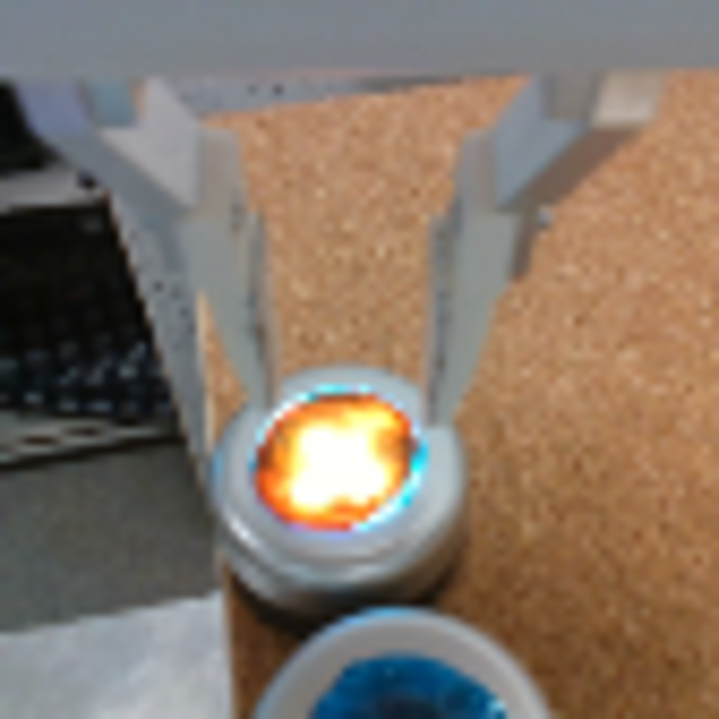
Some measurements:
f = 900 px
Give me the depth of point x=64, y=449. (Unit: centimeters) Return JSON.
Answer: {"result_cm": 171.6}
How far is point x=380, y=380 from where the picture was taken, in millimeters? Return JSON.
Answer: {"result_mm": 243}
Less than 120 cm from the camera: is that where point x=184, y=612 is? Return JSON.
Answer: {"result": true}
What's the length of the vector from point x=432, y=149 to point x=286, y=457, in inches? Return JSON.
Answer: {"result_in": 7.1}
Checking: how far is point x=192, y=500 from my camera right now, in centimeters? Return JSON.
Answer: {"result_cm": 166.2}
